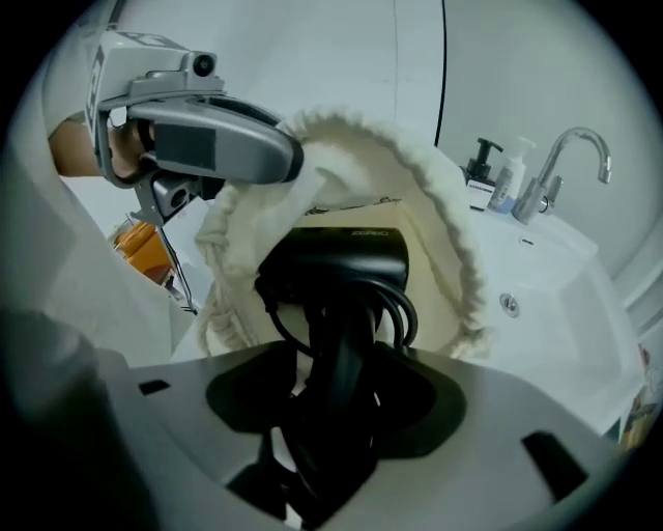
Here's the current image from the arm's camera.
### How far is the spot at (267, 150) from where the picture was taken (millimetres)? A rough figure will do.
55 millimeters

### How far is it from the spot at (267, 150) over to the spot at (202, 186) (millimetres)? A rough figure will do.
101 millimeters

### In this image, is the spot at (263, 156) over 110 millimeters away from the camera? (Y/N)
N

